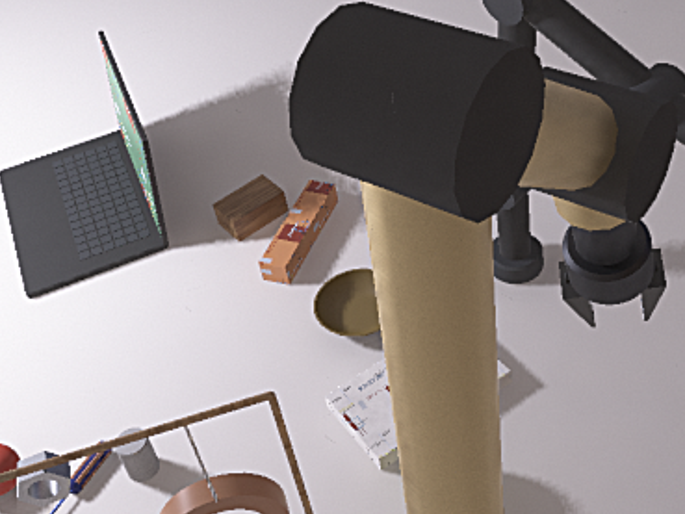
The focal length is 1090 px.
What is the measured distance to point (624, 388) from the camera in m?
1.393

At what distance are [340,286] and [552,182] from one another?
82.7 cm

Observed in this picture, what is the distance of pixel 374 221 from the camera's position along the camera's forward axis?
653mm

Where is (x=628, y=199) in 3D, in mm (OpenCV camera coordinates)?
(221, -44, 829)

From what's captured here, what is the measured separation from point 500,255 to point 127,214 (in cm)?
61.2

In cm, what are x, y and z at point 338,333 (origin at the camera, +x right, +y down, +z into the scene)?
(-0.5, 10.3, 149.6)

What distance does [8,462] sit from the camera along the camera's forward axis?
1.406m

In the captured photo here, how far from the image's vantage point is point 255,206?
1.682 metres

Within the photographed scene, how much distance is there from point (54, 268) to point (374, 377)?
565 millimetres

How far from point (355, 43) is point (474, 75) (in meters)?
0.075

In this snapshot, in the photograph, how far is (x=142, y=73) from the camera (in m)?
2.058

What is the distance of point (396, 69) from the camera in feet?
1.890

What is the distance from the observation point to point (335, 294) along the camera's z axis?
157.0 centimetres

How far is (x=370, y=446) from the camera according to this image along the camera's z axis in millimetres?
1366

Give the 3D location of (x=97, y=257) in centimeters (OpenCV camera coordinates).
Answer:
(-37.6, -0.1, 170.3)

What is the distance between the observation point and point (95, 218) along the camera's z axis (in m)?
1.766
